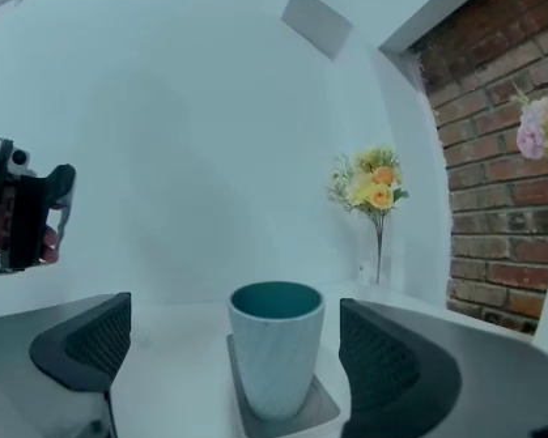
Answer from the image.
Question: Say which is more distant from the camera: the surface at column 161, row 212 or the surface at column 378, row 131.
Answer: the surface at column 378, row 131

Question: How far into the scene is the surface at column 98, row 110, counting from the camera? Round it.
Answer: roughly 32 cm

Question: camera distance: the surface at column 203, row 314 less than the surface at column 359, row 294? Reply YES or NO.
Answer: YES

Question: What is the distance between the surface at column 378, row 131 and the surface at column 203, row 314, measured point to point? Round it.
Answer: roughly 59 cm

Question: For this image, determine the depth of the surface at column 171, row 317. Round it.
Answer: roughly 36 cm

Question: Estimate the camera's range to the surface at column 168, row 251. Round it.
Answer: roughly 40 cm

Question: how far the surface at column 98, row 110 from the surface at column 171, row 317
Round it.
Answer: roughly 52 cm

